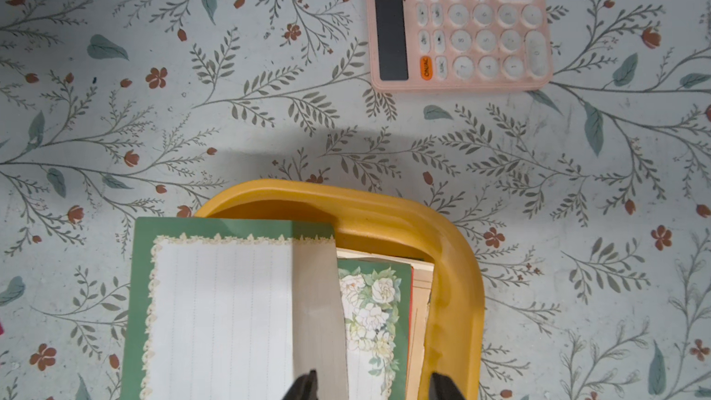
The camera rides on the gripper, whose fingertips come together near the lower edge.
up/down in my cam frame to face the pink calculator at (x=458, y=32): Up.
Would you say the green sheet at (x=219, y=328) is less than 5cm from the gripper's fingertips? No.
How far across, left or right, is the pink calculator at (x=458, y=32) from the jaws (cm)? Right by 5.9cm.
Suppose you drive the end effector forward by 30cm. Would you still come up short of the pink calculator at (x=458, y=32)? No.
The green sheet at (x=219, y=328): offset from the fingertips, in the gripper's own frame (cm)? Left by 8.1cm / down by 3.0cm / forward by 5.4cm.
